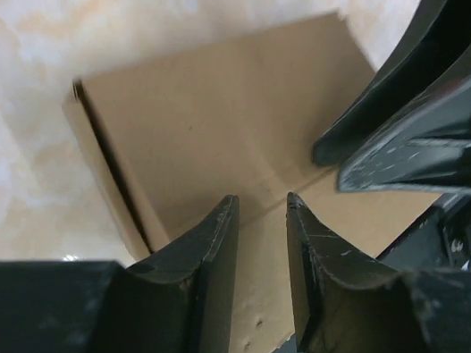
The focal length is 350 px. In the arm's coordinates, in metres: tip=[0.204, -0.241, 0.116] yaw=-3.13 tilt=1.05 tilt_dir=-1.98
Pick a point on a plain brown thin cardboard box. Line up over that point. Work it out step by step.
Plain brown thin cardboard box: at (196, 126)
Going straight down, the gripper lands at: (250, 201)
Gap right in the picture ≈ -0.020 m
Gap up in the picture ≈ 0.034 m
Picture right, in the arm's axes = (cos(yaw), sin(yaw)) = (cos(-3.13), sin(-3.13)) = (-1.000, -0.012)
Picture up, in the arm's axes = (-sin(yaw), cos(yaw)) = (0.012, -1.000)
Move = gap right · picture right + gap up · picture up = -0.020 · (-1.000, -0.012) + 0.034 · (0.012, -1.000) = (0.020, -0.034) m
New position = tip + move = (0.204, -0.241) + (0.020, -0.034) = (0.224, -0.275) m
Distance to move = √(0.020² + (-0.034)²) = 0.039 m
Lined up to begin with (within 0.02 m)? 0.039 ≥ 0.02, so no
